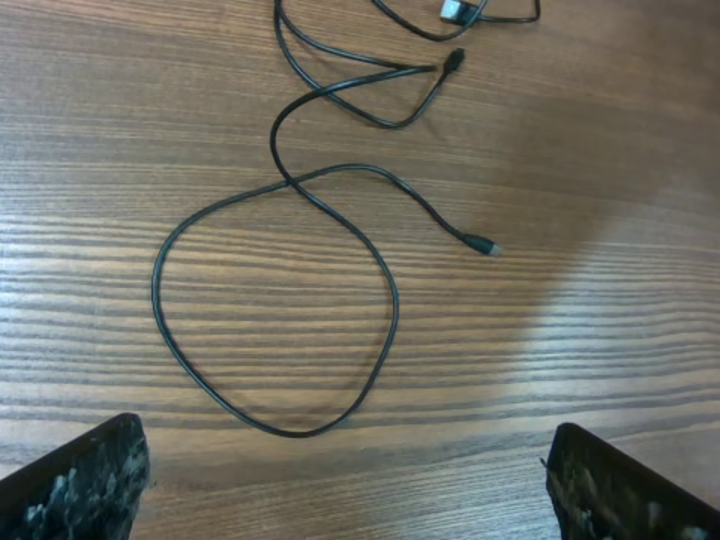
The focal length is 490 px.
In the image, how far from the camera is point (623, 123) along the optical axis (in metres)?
0.409

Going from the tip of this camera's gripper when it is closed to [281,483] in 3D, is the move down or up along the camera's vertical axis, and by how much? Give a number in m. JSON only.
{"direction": "down", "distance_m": 0.090}

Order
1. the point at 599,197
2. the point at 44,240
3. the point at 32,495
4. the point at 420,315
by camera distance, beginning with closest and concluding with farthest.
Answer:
the point at 32,495 → the point at 44,240 → the point at 420,315 → the point at 599,197

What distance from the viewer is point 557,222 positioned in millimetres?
371

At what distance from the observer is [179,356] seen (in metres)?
0.271

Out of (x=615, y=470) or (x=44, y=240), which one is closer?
(x=615, y=470)

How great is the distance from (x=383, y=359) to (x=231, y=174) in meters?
0.148

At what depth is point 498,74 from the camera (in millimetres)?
374

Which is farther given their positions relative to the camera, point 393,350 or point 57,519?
point 393,350

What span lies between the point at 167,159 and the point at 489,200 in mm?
220

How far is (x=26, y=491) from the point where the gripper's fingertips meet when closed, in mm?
53

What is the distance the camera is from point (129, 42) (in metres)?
0.289

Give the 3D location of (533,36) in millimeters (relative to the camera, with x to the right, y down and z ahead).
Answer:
(139, -187, 390)

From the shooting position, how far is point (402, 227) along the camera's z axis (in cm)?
32.9

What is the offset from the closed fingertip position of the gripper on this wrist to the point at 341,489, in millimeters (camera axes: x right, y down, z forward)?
(-9, 98, 196)

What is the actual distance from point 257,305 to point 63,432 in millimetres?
120

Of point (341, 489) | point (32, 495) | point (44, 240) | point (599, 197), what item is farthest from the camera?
point (599, 197)

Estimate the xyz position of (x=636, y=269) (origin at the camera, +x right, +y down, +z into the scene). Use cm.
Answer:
(22.2, -0.1, 39.0)

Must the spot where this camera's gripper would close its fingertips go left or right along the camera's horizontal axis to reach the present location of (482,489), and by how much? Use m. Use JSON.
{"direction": "right", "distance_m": 0.082}

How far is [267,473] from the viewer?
0.279 meters

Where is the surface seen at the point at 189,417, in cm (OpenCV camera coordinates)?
(-9.5, 8.3, 27.0)

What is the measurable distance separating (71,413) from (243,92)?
0.692 ft

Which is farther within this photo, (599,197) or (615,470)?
(599,197)

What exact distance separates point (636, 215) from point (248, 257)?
314 mm

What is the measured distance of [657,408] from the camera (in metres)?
0.376

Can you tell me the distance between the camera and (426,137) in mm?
345

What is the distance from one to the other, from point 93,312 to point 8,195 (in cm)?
7.7
